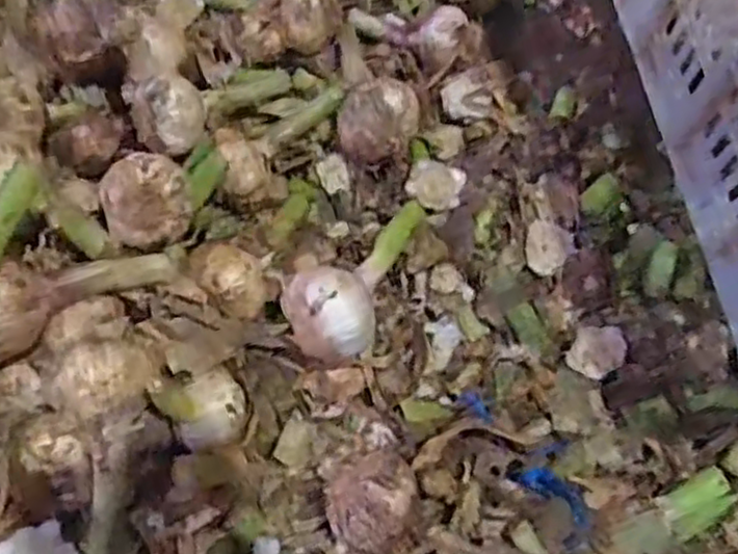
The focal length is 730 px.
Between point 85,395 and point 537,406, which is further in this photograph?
point 537,406

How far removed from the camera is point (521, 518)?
0.428 metres

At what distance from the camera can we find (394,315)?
0.464m

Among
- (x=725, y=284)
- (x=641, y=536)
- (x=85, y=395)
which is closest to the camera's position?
(x=85, y=395)

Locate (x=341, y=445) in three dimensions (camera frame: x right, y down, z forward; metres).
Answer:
(-0.016, 0.100, 0.432)

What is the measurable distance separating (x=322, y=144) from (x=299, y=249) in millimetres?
86

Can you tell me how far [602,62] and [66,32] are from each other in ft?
1.258

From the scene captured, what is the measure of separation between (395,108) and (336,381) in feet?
0.613

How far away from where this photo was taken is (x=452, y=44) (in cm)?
52.2

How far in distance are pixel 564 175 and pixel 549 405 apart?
0.538 ft

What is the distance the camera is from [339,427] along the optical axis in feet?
1.428

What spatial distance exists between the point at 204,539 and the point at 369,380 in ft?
0.428

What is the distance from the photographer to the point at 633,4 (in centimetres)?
55.1

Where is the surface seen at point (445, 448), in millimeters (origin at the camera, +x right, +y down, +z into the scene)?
(44, 100, 425)

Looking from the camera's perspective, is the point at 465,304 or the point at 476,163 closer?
the point at 465,304

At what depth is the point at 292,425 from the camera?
424 mm

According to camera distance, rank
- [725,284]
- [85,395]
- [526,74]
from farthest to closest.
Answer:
[526,74] > [725,284] > [85,395]

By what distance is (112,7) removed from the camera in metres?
0.512

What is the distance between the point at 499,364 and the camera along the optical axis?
47.5 cm

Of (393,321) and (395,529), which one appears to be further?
(393,321)

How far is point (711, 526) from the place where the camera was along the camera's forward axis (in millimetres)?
438

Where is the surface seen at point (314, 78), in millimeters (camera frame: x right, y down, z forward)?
(-41, -148, 545)

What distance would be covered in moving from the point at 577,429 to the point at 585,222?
0.472ft
